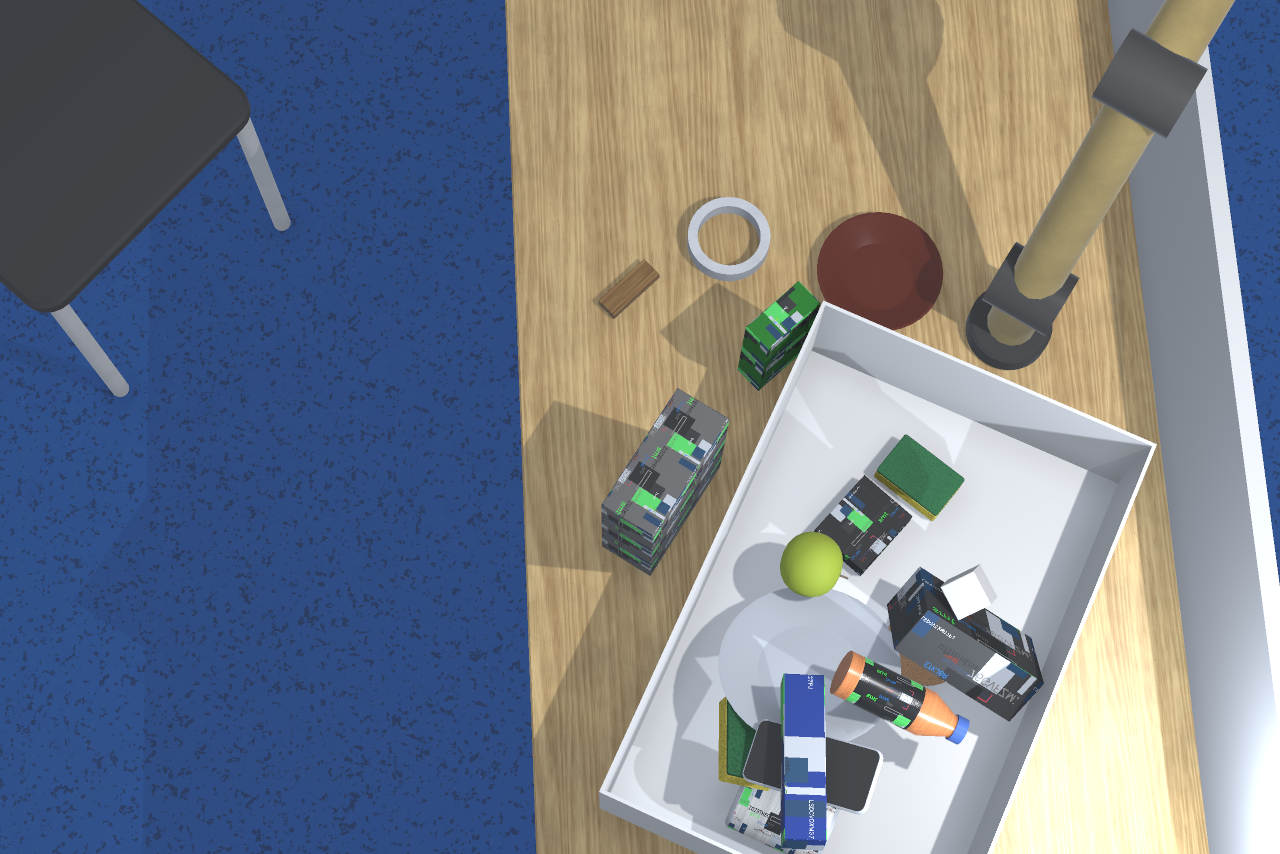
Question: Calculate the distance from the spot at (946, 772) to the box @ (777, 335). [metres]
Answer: 0.53 metres

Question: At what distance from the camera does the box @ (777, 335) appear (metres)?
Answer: 2.41 metres

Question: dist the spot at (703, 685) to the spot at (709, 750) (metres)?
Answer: 0.07 metres

